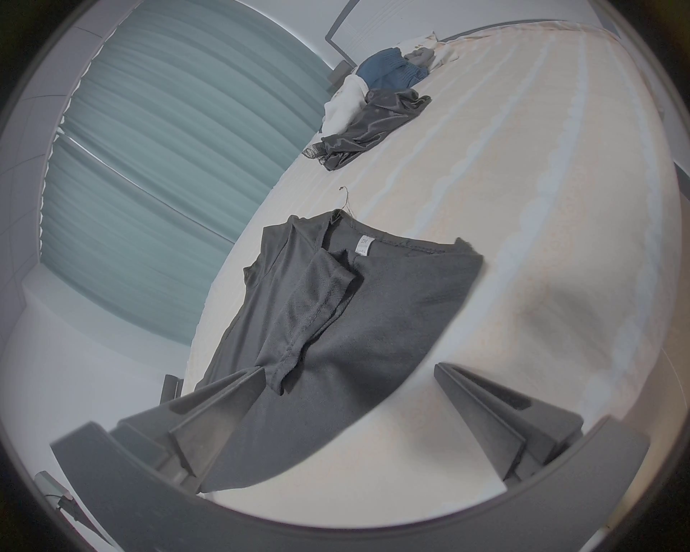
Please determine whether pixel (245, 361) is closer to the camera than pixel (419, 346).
No

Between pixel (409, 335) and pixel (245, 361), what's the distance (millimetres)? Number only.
249

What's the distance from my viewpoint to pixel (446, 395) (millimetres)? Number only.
76

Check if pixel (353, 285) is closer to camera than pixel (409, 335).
No

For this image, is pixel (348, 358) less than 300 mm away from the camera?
Yes

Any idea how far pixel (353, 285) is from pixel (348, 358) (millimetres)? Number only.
62

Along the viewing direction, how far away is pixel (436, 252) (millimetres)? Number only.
118

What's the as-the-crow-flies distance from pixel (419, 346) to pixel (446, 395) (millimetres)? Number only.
29

